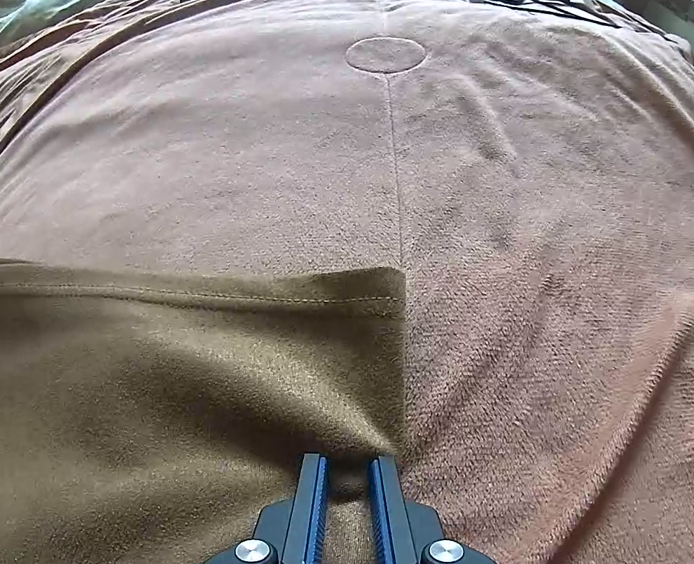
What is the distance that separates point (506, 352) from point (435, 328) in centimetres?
2.9

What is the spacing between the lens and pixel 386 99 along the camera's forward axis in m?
0.268

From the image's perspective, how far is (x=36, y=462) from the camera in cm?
12.5

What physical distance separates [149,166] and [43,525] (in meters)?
0.206

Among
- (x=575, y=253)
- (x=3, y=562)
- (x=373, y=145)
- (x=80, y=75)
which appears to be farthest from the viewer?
(x=80, y=75)

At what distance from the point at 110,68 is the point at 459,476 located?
0.446 m

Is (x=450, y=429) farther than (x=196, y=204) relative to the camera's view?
No

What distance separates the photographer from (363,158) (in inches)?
9.06

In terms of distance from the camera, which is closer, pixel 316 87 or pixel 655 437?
pixel 655 437

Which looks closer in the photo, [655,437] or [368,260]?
[655,437]

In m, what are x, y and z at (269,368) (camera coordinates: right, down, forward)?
(-0.025, 0.028, 0.140)

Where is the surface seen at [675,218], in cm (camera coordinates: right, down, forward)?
(18.5, -4.5, 20.1)

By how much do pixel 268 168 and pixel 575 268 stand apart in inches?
6.34

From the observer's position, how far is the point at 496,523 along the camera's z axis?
0.115 metres

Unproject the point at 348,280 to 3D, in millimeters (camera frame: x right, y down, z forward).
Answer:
(0, -1, 162)

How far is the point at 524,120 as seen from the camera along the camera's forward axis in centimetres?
24.9

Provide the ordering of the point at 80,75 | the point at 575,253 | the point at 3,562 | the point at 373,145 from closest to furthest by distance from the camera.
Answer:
1. the point at 3,562
2. the point at 575,253
3. the point at 373,145
4. the point at 80,75

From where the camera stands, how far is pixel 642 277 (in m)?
0.179

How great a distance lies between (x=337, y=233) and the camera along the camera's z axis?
0.196 metres

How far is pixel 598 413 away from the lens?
0.138 m

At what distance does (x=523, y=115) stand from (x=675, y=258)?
0.127 meters

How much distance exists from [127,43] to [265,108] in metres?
0.266

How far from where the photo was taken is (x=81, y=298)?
158 millimetres
